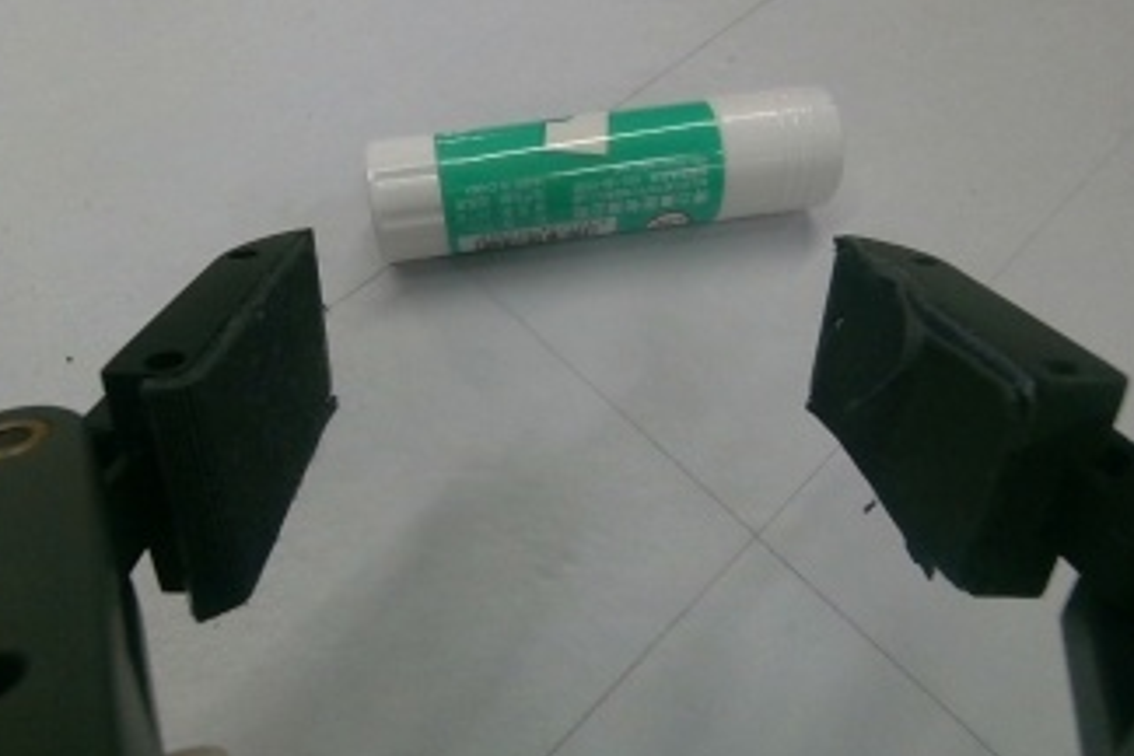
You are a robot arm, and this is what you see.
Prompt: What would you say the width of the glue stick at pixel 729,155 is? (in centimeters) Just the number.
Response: 2.5

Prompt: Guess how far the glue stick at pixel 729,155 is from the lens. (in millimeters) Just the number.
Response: 153

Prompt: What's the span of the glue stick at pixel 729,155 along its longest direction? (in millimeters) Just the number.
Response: 96

